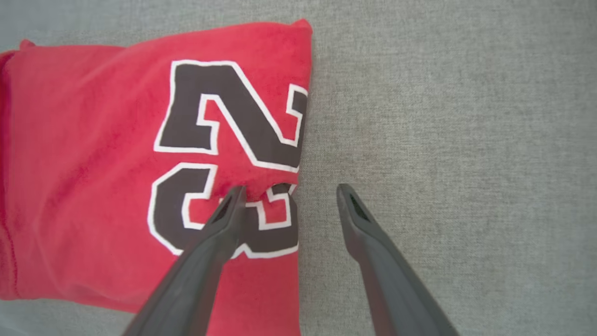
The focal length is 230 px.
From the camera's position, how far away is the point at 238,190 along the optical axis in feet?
0.33

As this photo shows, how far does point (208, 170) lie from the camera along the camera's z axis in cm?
10.5

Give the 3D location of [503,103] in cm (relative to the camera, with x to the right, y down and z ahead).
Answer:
(10.2, -4.1, 10.9)

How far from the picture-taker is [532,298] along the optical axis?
0.354ft

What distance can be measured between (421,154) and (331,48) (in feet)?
0.25

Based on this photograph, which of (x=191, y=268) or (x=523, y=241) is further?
(x=523, y=241)

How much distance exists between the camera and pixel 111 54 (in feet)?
0.41

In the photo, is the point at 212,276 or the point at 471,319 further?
the point at 471,319

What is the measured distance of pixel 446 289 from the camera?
4.53 inches

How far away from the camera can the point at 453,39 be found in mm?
114

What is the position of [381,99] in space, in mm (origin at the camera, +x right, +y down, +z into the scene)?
(43, -46, 119)

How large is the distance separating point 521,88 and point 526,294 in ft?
0.34

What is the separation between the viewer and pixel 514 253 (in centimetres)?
10.9

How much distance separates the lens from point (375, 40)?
121mm

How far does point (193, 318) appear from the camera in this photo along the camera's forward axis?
2.30 inches

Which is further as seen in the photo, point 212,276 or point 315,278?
point 315,278

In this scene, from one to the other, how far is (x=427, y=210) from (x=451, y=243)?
0.068 feet

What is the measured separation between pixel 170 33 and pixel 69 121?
8.1 cm

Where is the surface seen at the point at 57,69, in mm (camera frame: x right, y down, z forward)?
(-142, -69, 124)

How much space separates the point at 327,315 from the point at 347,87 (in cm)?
12.6

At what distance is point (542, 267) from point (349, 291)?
0.317 ft
